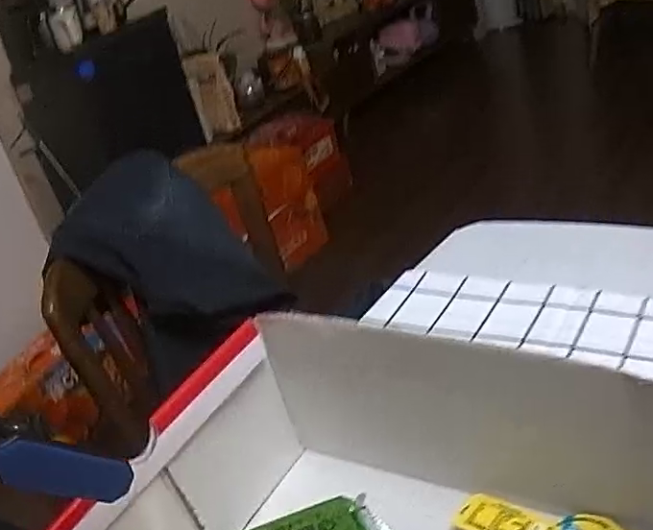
1. Where along the depth axis is the surface at (449, 164), counting from the camera?
A: 2.6 meters B: 7.5 meters C: 4.5 meters D: 12.7 meters
A
2. Tell me how far into the scene the surface at (373, 212) sits, measured from the camera.
A: 2.5 meters B: 5.1 meters
A
3. Say whether the surface at (297, 104) is located less than 7.2 meters from the camera that shot this.
A: Yes B: No
A
4. How far away does the surface at (289, 301) sit from the point where this was shot?
A: 0.9 meters B: 0.5 meters
A
5. How much farther from the viewer is the surface at (447, 201) than the surface at (207, 379)?
A: 1.4 meters B: 2.0 meters C: 1.0 meters D: 2.9 meters
B
